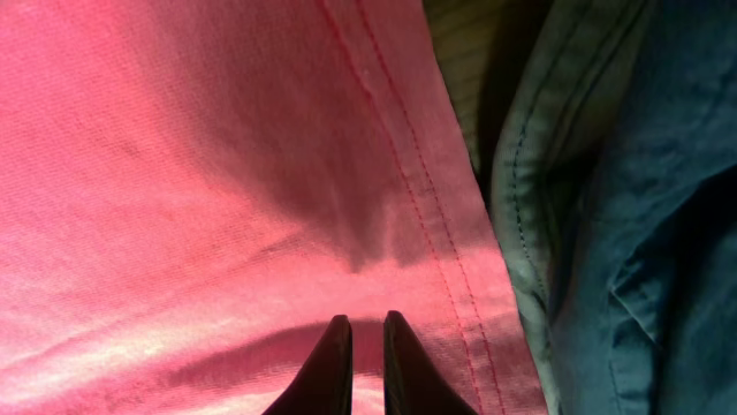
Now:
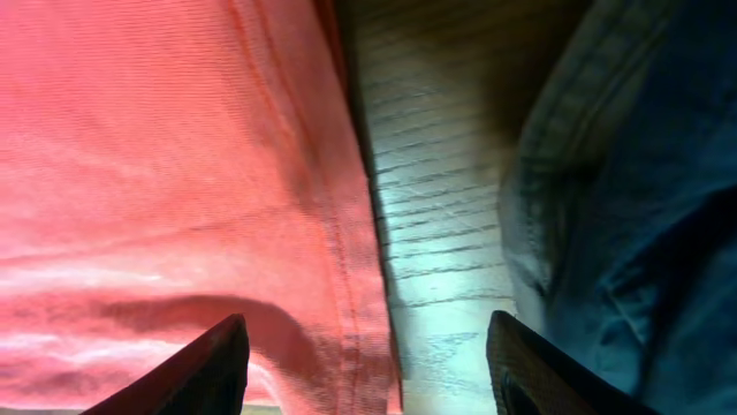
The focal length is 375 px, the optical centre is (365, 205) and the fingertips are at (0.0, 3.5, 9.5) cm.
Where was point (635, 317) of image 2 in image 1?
[642, 315]
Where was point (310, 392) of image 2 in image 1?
out of view
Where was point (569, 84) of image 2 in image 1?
[545, 80]
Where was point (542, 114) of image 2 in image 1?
[522, 115]
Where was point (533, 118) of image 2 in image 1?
[513, 120]
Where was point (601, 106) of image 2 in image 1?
[583, 100]
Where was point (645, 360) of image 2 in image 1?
[658, 357]
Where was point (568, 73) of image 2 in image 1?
[542, 68]
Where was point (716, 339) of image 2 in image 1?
[727, 327]
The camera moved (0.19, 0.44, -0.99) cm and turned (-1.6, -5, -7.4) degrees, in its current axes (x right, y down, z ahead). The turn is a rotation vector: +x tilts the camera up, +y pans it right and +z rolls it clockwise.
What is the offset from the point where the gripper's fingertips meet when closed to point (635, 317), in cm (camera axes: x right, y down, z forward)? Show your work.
Match in image 1: (642, 315)
Lens distortion: small
With the camera's turn undone = (642, 315) rotated by (1.6, 5, 7.4) degrees = (676, 350)
Shift in x = 676 − 635 = 41 px
Pixels from centre = 676 − 365 = 311 px
Depth = (focal length × move right − pixels from centre × move ahead) ÷ shift = (375 × 0.19 − 311 × (-0.99)) ÷ 41 = (71.25 − (-307.89)) ÷ 41 = 379.14 ÷ 41 = 9.2 cm
Right of the camera = (x − centre x) × depth ÷ focal length = (635 − 365) × 9.2 ÷ 375 = 6.6 cm
Down from the camera = (y − centre y) × depth ÷ focal length = (317 − 205) × 9.2 ÷ 375 = 2.7 cm
Offset = (right, down, depth) − fingertips = (6.6, 2.7, 9.2) − (0.0, 3.5, 9.5) = (6.6, -0.8, -0.3) cm
Between the fingers? no
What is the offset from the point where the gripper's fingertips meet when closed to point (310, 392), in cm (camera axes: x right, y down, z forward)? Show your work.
Match in image 1: out of view, so can't triangulate
Depth ≈ 15.9 cm
Right of the camera = (x − centre x) × depth ÷ focal length = (310 − 365) × 15.9 ÷ 375 = -2.3 cm
Down from the camera = (y − centre y) × depth ÷ focal length = (392 − 205) × 15.9 ÷ 375 = 7.9 cm
Offset = (right, down, depth) − fingertips = (-2.3, 7.9, 15.9) − (0.0, 3.5, 9.5) = (-2.3, 4.4, 6.4) cm
Between the fingers? no
